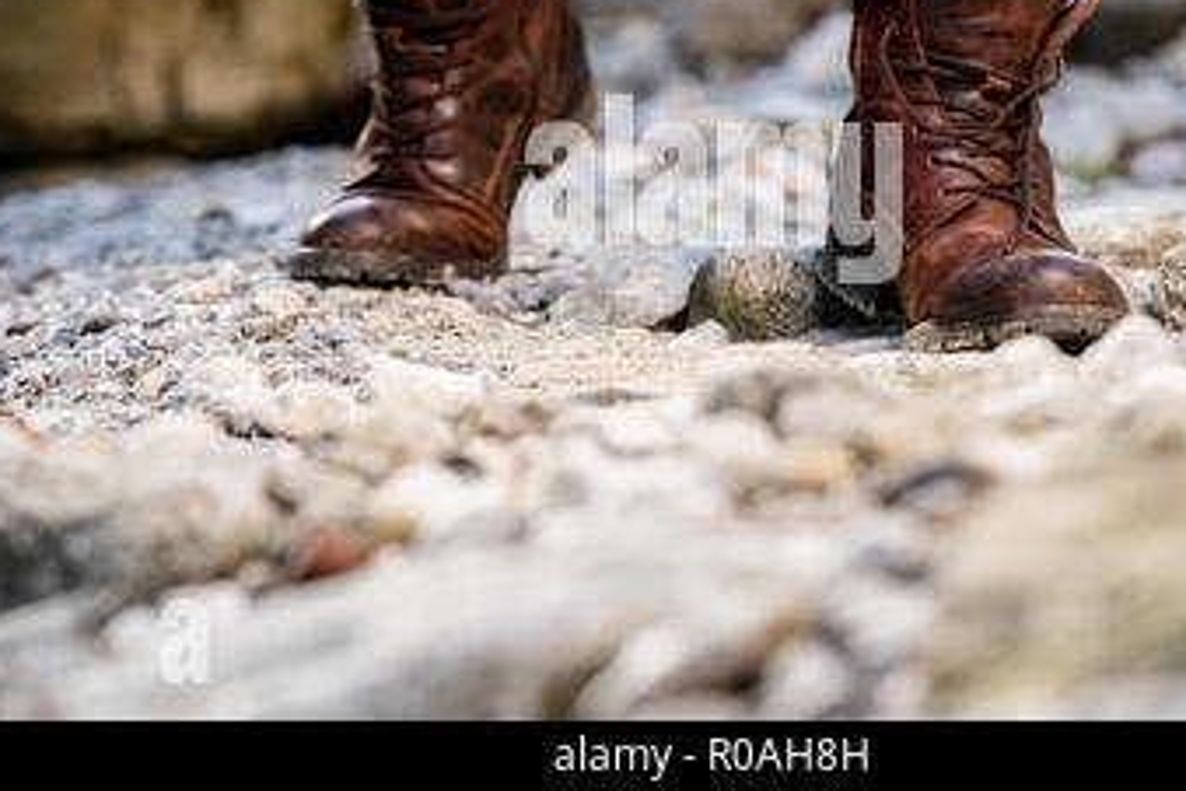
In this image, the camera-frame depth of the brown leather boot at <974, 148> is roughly 110.5 cm.
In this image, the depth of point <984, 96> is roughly 111.4 cm.
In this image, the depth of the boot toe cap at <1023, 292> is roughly 104.7 cm.
